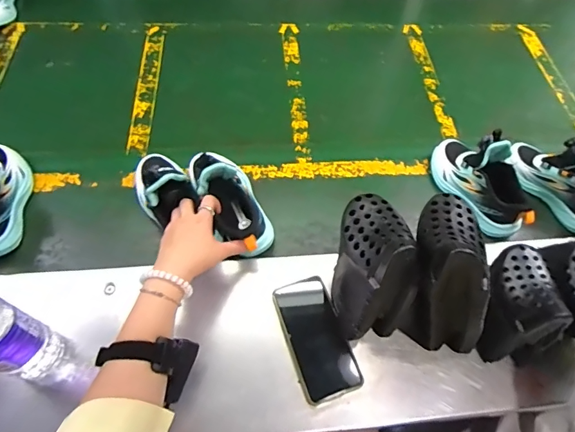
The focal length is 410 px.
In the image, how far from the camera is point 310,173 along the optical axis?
2.393 ft

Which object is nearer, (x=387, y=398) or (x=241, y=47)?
(x=387, y=398)

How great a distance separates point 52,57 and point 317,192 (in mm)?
643

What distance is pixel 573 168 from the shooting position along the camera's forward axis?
63.5 cm

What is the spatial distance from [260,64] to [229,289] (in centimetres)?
48.7

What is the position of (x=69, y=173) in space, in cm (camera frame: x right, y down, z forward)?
(-37.1, -7.3, 71.7)

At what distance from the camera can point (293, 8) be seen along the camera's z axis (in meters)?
1.112

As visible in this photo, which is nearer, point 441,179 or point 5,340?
point 5,340

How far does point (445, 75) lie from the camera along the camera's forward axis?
2.937 ft

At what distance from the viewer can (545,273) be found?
501 millimetres

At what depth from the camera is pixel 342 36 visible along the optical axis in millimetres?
946

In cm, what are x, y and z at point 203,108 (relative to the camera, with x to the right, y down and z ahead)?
(-16.0, -20.9, 79.0)

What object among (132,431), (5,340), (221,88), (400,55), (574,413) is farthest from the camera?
(400,55)

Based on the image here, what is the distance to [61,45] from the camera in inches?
35.39

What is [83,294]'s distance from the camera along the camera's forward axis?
0.588 metres

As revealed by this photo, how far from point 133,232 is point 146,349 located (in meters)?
0.302

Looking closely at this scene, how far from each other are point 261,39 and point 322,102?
23.1 cm

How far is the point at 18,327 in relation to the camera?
45.1cm

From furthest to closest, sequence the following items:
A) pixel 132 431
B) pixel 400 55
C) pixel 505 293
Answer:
1. pixel 400 55
2. pixel 505 293
3. pixel 132 431

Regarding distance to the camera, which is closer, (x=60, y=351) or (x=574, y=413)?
(x=60, y=351)

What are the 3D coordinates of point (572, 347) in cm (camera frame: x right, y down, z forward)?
(40.2, 18.4, 55.4)

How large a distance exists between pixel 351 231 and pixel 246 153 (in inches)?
13.08

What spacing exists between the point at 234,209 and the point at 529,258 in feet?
1.401
